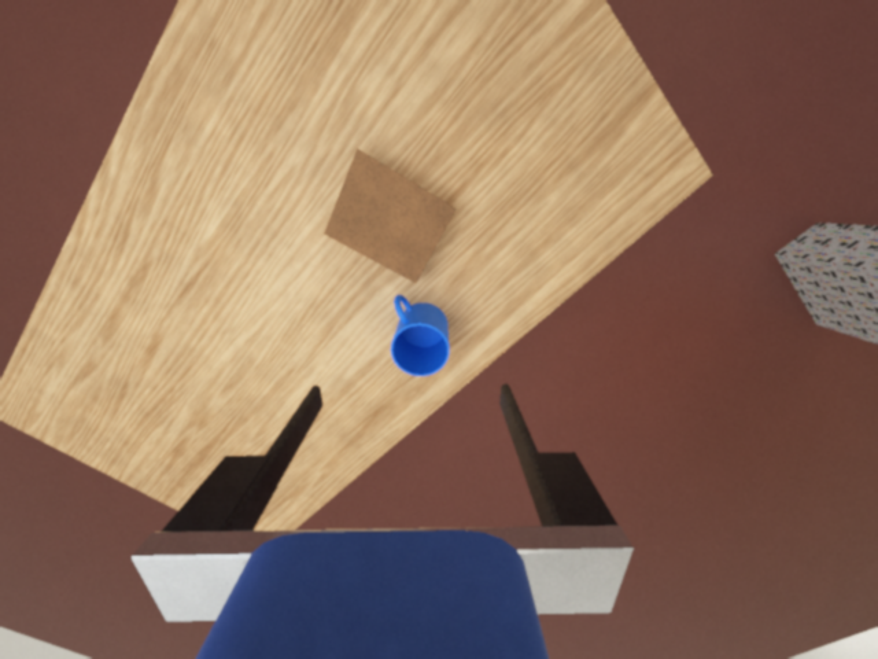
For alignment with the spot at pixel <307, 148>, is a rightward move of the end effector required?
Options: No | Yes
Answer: No
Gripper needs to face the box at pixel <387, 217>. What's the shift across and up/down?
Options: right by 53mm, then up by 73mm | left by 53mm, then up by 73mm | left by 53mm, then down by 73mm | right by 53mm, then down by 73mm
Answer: left by 53mm, then up by 73mm
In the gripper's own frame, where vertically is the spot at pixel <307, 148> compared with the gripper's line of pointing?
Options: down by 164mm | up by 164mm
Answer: up by 164mm
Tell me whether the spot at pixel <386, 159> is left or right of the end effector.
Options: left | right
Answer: left
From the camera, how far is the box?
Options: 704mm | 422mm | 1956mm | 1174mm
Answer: 422mm
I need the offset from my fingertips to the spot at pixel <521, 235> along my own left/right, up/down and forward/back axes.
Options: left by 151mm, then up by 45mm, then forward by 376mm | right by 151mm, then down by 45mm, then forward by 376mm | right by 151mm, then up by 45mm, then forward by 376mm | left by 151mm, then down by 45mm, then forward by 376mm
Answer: right by 151mm, then up by 45mm, then forward by 376mm
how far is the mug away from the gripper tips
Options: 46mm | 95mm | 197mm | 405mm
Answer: 405mm
